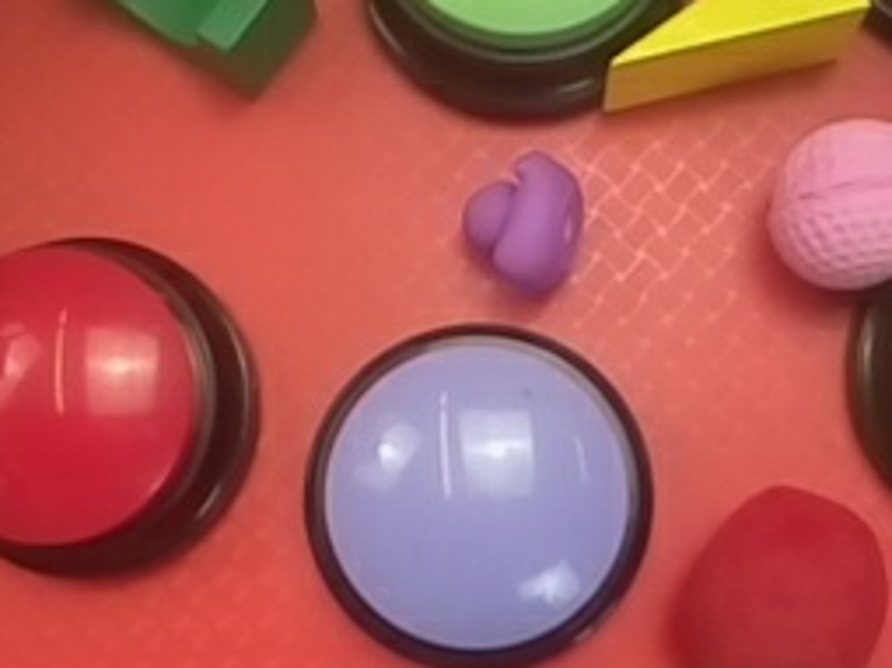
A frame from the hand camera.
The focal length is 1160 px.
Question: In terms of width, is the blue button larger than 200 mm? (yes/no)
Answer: No

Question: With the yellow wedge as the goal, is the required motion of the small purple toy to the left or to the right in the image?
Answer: Right

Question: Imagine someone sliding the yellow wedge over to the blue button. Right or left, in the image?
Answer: Left

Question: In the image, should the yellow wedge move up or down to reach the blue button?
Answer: Down

